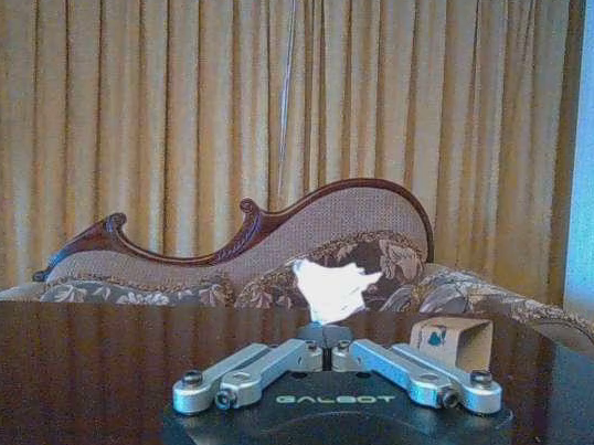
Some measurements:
Range to the surface at <499, 366>, in feet? Around 1.6 feet.
camera to the surface at <540, 222> distance pls
Use feet. 8.1 feet, roughly.
Along the viewing direction, how far away is the surface at <273, 173>, in feet? About 7.7 feet.
In this picture, how far from the camera is the surface at <430, 149>, in feet? Roughly 7.9 feet.
